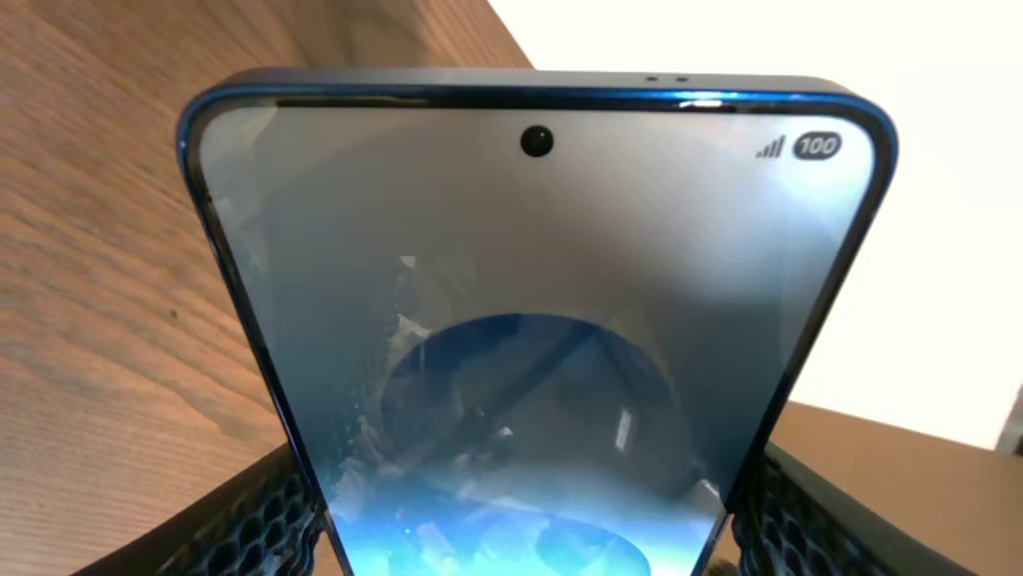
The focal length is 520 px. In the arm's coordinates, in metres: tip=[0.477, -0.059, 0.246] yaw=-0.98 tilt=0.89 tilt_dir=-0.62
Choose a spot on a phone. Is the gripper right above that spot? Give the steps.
Phone: pixel (534, 253)
Where the gripper would land: (510, 472)
Error right in the picture ≈ -0.016 m (measured in the arm's xy plane; from this camera angle, the point appears right of the landing spot)
Error up in the picture ≈ 0.043 m
Picture right, in the arm's axes = (cos(yaw), sin(yaw)) = (cos(-0.98), sin(-0.98)) = (0.557, -0.830)
Picture up, in the arm's axes = (-sin(yaw), cos(yaw)) = (0.830, 0.557)
Move = error right × picture right + error up × picture up = -0.016 × (0.557, -0.830) + 0.043 × (0.830, 0.557) = (0.027, 0.037) m
New position = tip + move = (0.477, -0.059) + (0.027, 0.037) = (0.504, -0.022) m
Length of the move = √(0.027² + 0.037²) = 0.046 m
Lined up (within 0.02 m)? 0.046 ≥ 0.02, so no
